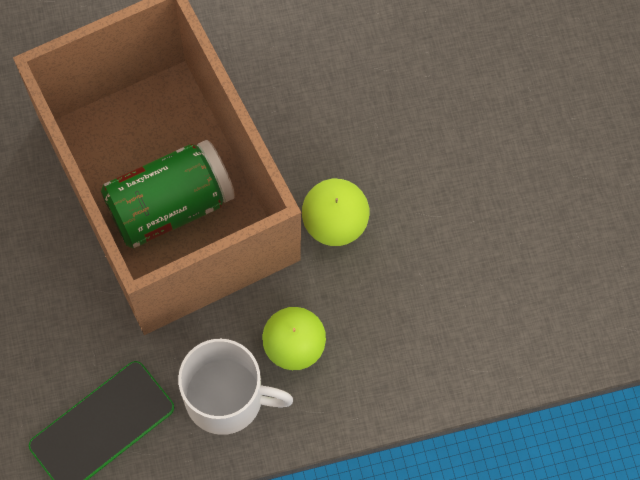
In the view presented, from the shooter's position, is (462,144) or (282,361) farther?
(462,144)

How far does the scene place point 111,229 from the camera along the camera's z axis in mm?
1696

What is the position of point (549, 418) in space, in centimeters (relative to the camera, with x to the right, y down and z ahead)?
(36.4, 28.3, 230.1)

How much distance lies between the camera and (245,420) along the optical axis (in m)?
1.596

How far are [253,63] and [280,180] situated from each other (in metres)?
0.277

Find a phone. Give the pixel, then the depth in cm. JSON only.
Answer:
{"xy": [102, 425], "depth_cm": 161.9}

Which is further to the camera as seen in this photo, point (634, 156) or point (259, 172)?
point (634, 156)

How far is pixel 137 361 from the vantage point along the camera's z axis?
1644 mm

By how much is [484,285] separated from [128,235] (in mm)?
414

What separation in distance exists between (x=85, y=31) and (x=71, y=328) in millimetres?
338

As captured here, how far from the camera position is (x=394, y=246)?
1699 millimetres

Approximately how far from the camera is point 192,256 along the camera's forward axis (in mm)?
1513

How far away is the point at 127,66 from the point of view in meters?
1.704

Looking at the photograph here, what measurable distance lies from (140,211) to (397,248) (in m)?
0.304

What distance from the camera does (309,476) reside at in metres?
2.266

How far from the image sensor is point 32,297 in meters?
1.672

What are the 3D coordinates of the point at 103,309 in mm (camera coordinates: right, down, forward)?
(-249, 80, 1669)
